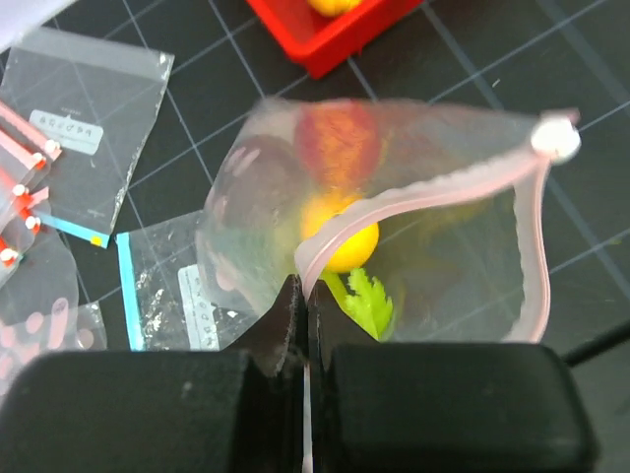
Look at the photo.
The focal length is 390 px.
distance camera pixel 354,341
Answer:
8.4 centimeters
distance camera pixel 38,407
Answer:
3.1 centimeters
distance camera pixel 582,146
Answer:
38.7 centimeters
